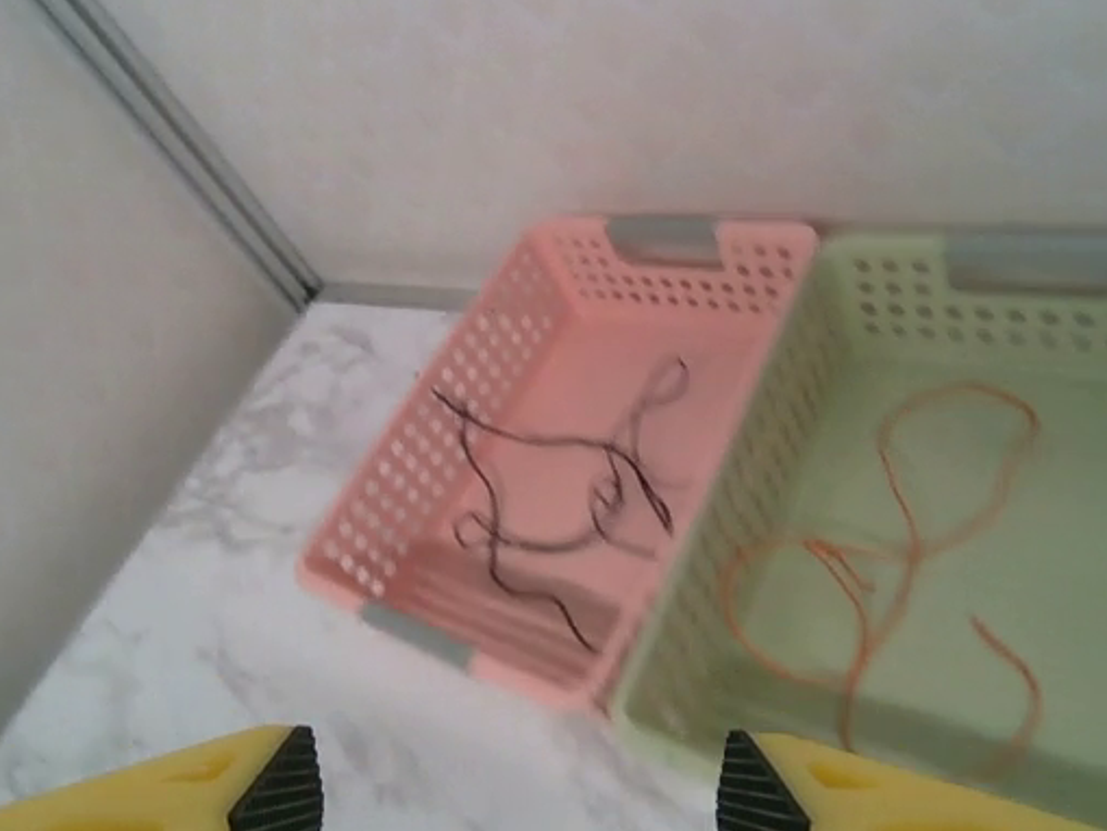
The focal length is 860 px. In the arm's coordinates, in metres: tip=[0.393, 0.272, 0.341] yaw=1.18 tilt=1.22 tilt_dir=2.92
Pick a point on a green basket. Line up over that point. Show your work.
Green basket: pixel (1088, 575)
Spot straight below the gripper: below the picture
Gap right in the picture: about 0.137 m
Gap up in the picture: about 0.176 m
Picture right, in the arm's axes = (cos(yaw), sin(yaw)) = (cos(1.18), sin(1.18)) = (0.381, 0.925)
Picture up, in the arm's axes = (-sin(yaw), cos(yaw)) = (-0.925, 0.381)
Move = gap right * picture right + gap up * picture up = 0.137 * (0.381, 0.925) + 0.176 * (-0.925, 0.381) = (-0.111, 0.194) m
New position = tip + move = (0.393, 0.272) + (-0.111, 0.194) = (0.282, 0.466) m
Length of the move = sqrt((-0.111)^2 + 0.194^2) = 0.224 m
Lined up to begin with (within 0.02 m)? 0.224 >= 0.02, so no
